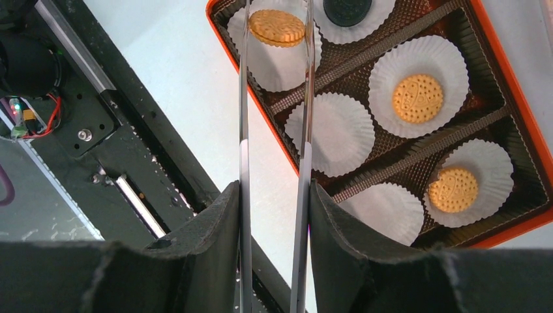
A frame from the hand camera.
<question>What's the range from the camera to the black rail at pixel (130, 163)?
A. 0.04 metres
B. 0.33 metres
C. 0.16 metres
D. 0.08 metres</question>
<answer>B.</answer>
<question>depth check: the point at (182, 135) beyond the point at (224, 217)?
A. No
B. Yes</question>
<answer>B.</answer>
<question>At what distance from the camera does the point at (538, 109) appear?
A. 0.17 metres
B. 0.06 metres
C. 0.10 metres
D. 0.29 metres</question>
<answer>D.</answer>
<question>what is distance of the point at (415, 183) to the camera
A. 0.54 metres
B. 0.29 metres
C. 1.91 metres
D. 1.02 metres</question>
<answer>B.</answer>
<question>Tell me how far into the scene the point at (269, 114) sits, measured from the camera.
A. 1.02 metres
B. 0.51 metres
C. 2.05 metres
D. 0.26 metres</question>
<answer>D.</answer>
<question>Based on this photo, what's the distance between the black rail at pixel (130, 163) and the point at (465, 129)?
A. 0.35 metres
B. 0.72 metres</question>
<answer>A.</answer>
